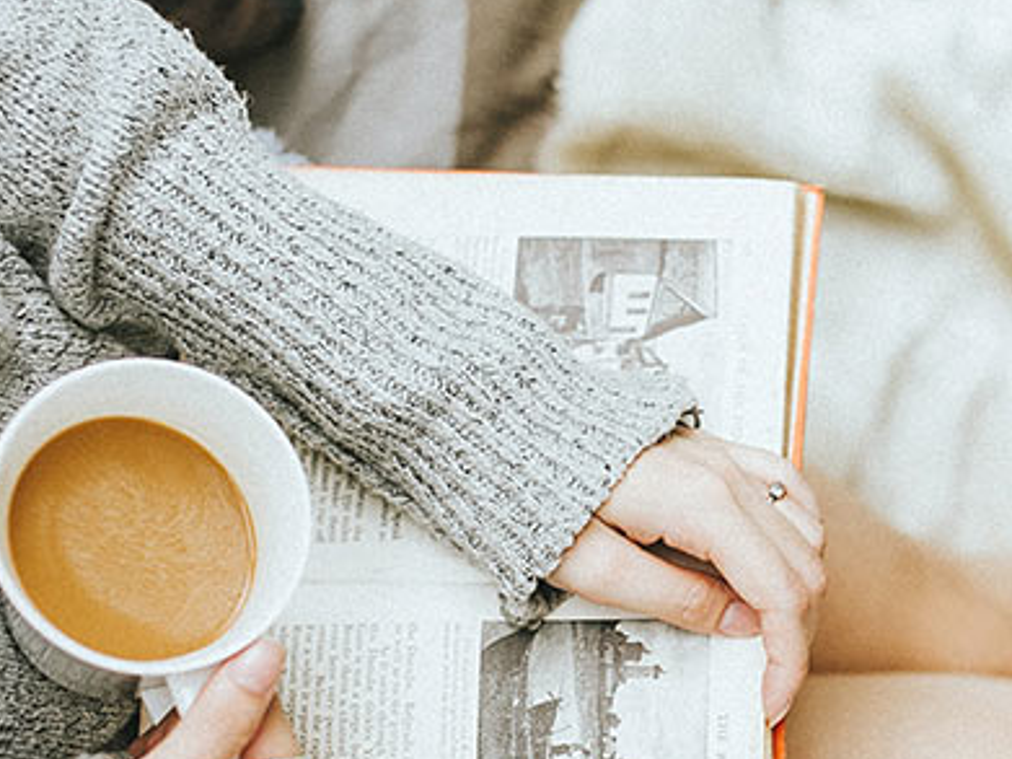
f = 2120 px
Need depth of the white ceramic mug from the camera.
0.653 m

